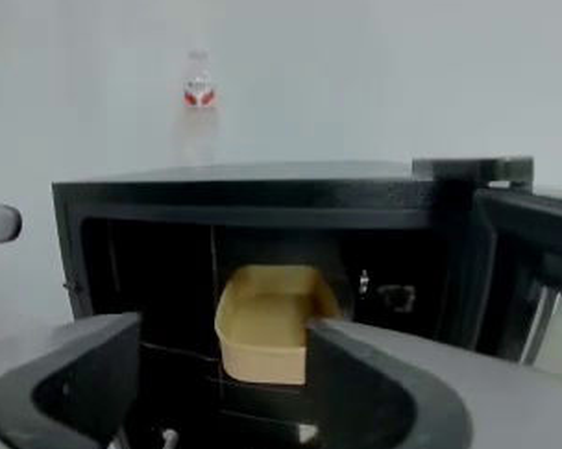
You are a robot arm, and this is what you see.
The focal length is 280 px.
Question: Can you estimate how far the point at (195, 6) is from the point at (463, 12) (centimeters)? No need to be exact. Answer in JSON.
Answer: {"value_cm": 55}

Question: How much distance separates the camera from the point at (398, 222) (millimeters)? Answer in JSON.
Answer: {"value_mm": 187}

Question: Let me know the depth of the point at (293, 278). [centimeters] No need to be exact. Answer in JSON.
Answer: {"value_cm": 37}

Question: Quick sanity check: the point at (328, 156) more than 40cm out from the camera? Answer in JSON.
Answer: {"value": true}

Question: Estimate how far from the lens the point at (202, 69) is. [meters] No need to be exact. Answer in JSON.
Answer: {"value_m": 0.45}

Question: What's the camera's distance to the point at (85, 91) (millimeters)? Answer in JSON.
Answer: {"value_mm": 528}

